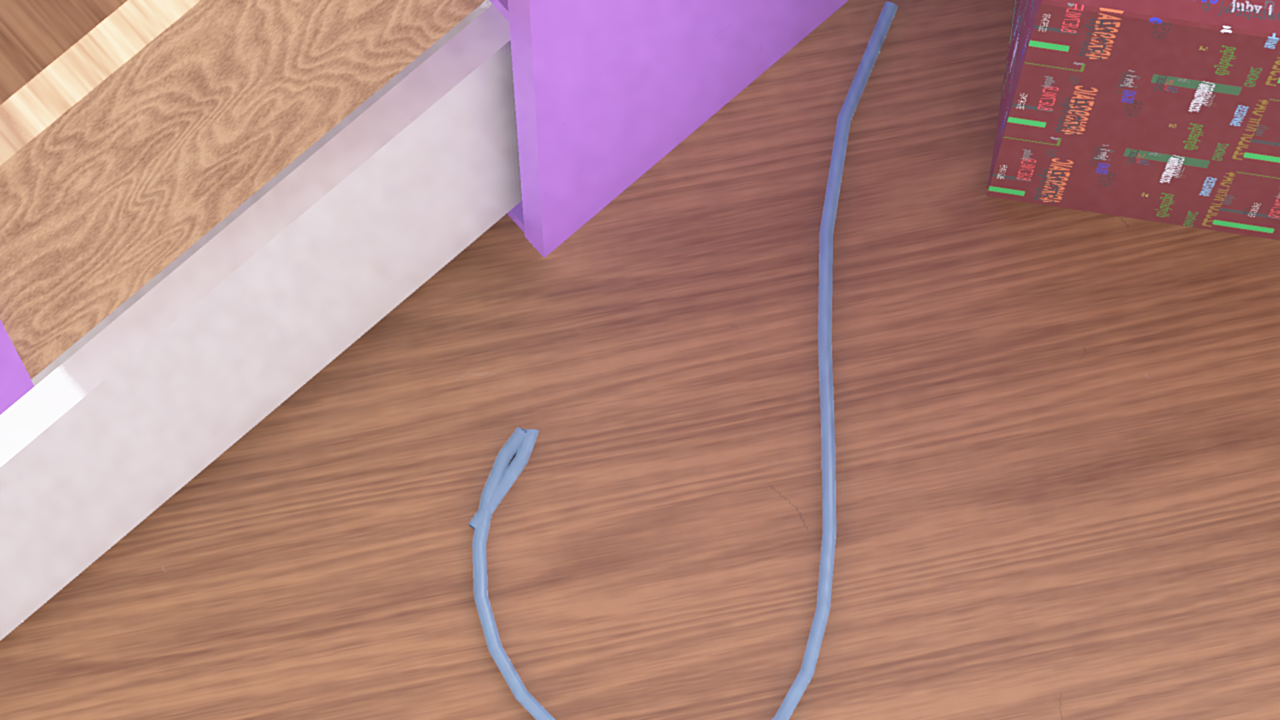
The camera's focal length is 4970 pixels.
d(the point at (x=223, y=294), the point at (x=426, y=231)) (inches): 3.6
the point at (x=574, y=43) to the point at (x=575, y=427) dist (inches): 6.0
camera range to the point at (x=223, y=294) (inches): 39.3
camera range to the point at (x=426, y=231) (inches): 42.5
distance from camera to the point at (x=574, y=43) (inches): 38.9
Euclidean distance the point at (x=956, y=683) to the point at (x=333, y=34) (inches): 10.6
